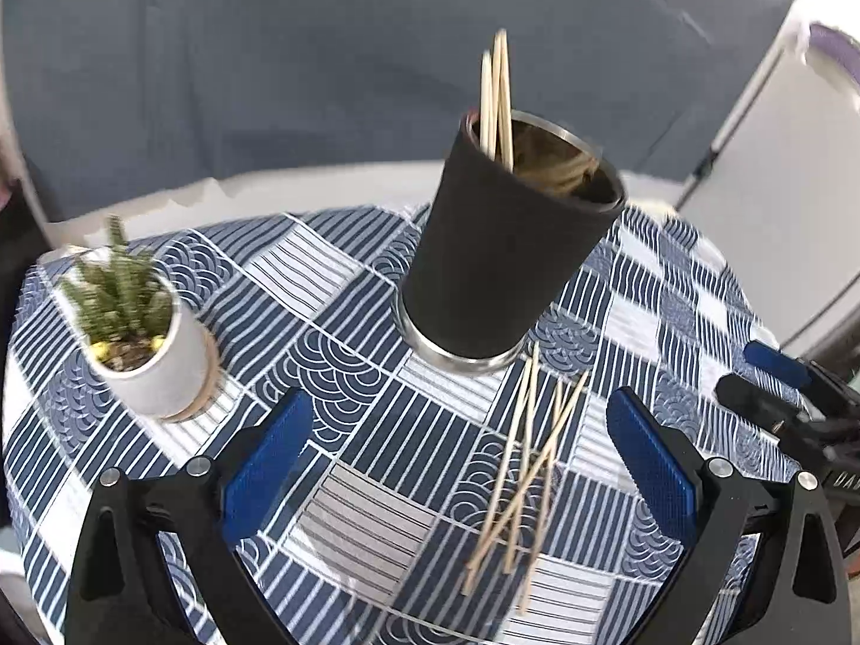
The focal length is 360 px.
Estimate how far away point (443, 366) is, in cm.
26.2
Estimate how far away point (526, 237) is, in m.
0.17
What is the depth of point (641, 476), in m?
0.08
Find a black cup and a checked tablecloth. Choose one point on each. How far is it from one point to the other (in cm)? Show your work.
Black cup: pixel (507, 252), depth ≈ 18.5 cm
Checked tablecloth: pixel (317, 282), depth ≈ 27.4 cm
Offset across the image ≈ 13.7 cm
Depth offset = 27.4 − 18.5 = 8.9 cm
Straight-line distance = √(offset across the image² + depth offset²) = √(13.7² + 8.9²) = 16.3 cm
